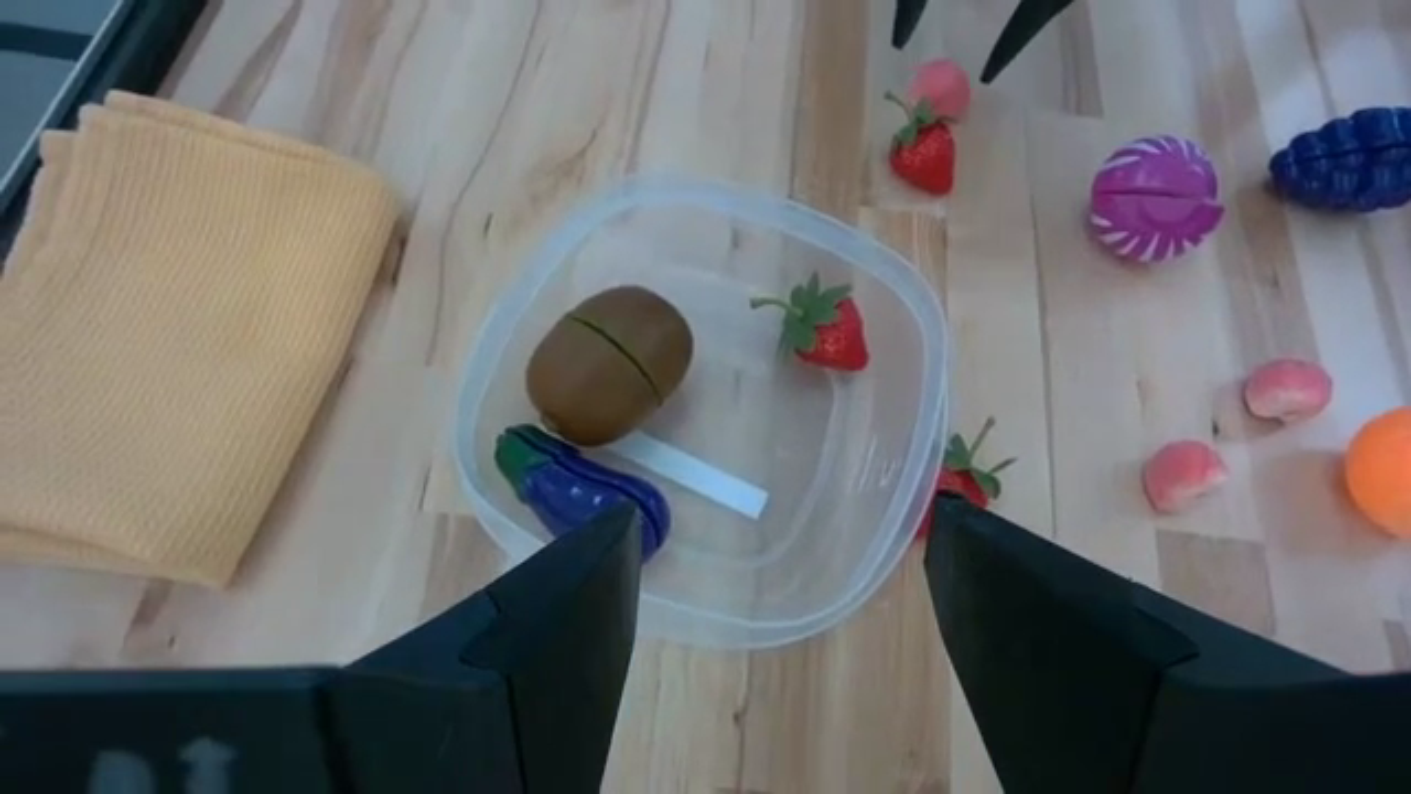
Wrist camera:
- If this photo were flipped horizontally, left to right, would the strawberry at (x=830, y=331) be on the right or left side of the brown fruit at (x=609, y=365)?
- left
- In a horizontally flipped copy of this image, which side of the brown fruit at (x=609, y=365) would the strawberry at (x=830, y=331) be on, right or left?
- left
